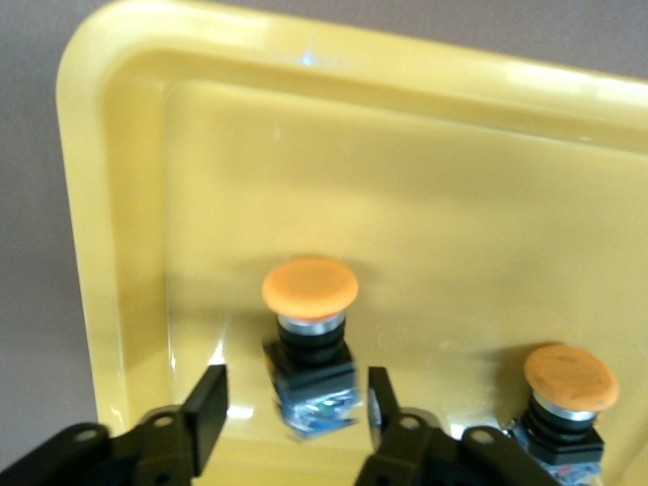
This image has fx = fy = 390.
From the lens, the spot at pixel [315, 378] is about 17 cm away.
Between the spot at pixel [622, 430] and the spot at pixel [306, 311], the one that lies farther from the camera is the spot at pixel [622, 430].
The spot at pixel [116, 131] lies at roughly 14 cm from the camera.
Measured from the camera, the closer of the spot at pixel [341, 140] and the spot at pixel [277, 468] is the spot at pixel [341, 140].
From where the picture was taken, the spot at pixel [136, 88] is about 13 cm away.
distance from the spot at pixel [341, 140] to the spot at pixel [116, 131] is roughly 8 cm
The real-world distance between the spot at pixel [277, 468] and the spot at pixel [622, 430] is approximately 21 cm.
